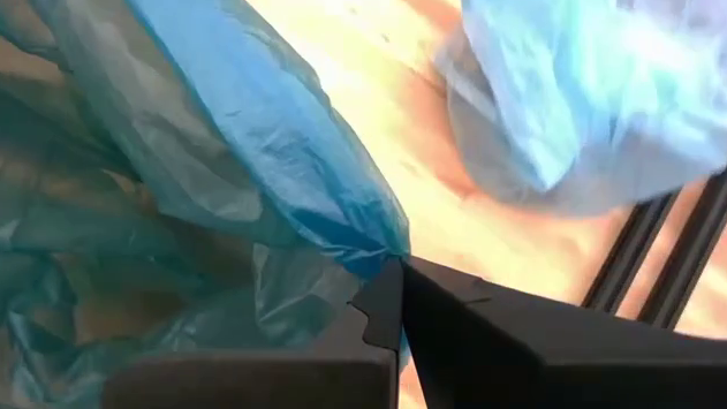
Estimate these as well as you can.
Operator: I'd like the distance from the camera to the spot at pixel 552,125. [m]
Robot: 0.277 metres
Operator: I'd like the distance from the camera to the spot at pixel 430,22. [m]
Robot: 0.401 metres
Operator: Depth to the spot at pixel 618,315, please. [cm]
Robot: 36.7 centimetres
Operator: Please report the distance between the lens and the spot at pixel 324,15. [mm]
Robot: 388 millimetres
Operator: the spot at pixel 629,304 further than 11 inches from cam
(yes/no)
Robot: Yes
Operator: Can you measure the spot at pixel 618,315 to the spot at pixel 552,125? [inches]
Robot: 8.7 inches
